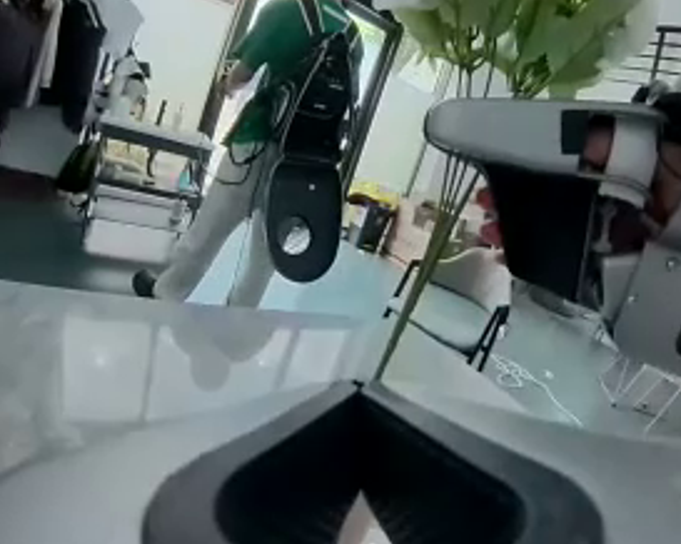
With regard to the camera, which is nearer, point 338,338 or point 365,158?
point 338,338

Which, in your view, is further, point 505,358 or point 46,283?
point 505,358

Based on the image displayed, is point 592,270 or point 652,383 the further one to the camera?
point 652,383

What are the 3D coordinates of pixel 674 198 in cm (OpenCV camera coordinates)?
(12.9, -2.3, 11.4)

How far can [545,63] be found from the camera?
5.84 inches

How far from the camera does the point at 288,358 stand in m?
0.578

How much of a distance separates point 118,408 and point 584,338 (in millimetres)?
4074

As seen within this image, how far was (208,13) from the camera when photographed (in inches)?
100.64

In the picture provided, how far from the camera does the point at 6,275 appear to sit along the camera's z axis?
4.838 ft

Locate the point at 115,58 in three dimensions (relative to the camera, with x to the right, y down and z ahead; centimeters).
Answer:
(-155.9, -138.6, 207.7)

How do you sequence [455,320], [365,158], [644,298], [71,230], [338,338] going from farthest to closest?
[365,158], [71,230], [455,320], [338,338], [644,298]

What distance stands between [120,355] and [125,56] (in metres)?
2.558

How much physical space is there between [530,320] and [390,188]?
203.9 centimetres

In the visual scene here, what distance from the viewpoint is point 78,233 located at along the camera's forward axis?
206.8 centimetres

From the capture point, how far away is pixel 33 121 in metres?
2.057

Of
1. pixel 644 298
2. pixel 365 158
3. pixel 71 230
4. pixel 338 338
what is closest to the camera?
pixel 644 298

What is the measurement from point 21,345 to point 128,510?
25.3 centimetres

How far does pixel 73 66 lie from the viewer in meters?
1.886

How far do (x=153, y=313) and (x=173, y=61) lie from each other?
291.1 centimetres

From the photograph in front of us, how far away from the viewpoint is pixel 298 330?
65.7cm

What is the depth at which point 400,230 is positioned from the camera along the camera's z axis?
12.694 feet

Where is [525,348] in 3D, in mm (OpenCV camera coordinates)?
(1415, 627, 2780)

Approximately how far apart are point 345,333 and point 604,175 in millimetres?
601
